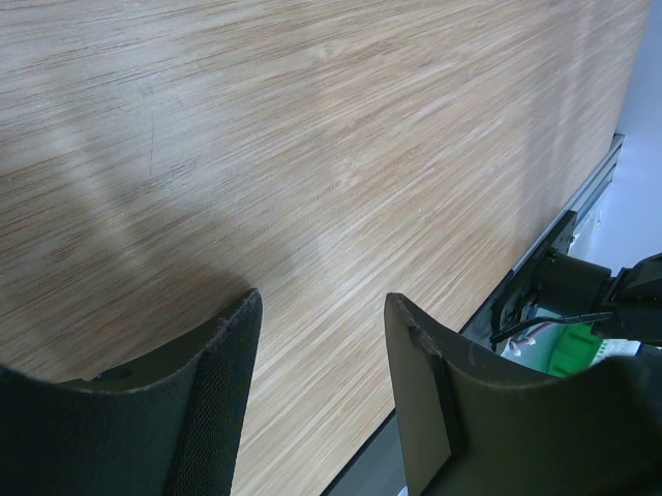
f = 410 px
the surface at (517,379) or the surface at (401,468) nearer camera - the surface at (517,379)
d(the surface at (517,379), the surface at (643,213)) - 721mm
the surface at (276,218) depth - 145mm
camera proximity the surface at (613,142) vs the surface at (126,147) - the surface at (126,147)
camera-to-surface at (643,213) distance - 623mm
